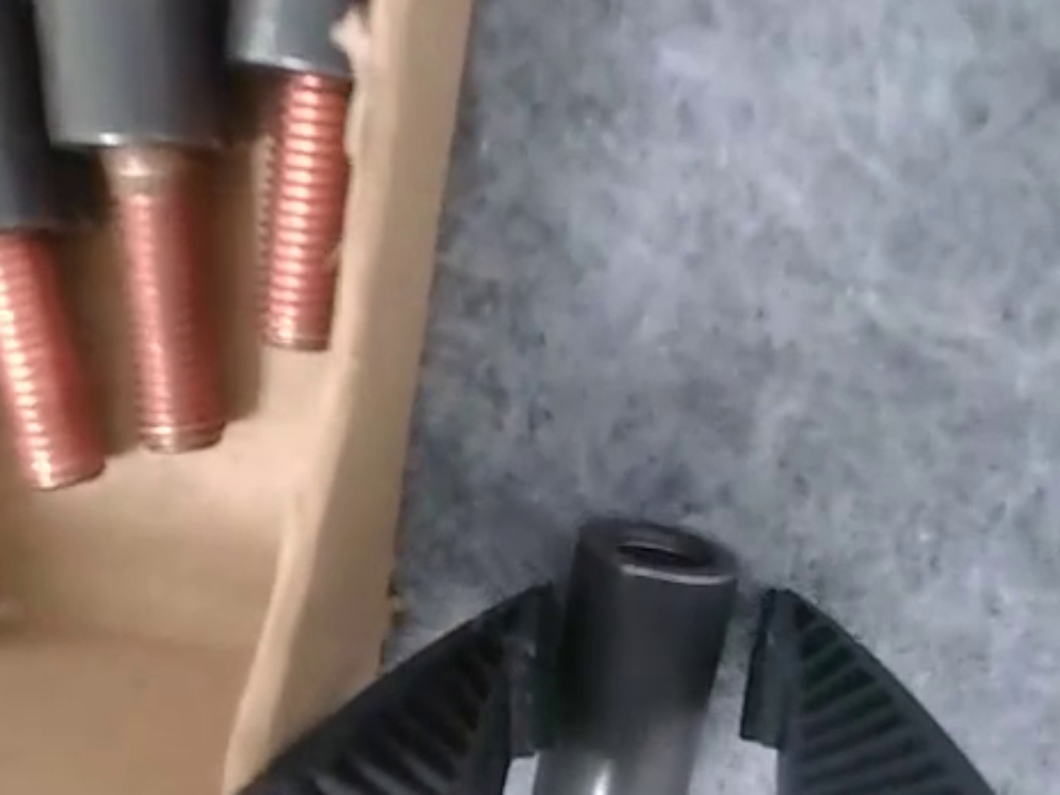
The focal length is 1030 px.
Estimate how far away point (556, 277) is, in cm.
12.7
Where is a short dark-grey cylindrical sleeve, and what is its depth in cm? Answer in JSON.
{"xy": [633, 709], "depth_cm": 11.5}
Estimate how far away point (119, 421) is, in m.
0.133
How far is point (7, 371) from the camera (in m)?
0.120
